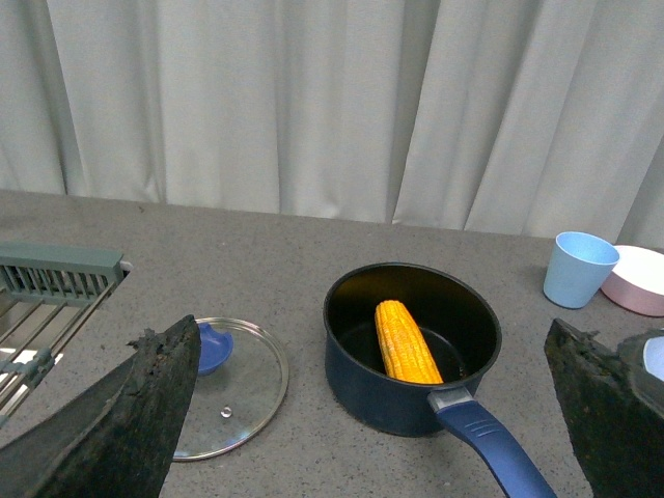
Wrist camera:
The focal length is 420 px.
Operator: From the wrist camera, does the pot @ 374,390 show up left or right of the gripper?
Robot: right
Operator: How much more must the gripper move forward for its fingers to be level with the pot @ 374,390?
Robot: 16.7 centimeters
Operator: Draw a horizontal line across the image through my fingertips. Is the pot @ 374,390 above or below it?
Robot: below
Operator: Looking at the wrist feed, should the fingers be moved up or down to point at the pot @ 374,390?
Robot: down
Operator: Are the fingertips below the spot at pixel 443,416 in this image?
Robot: no
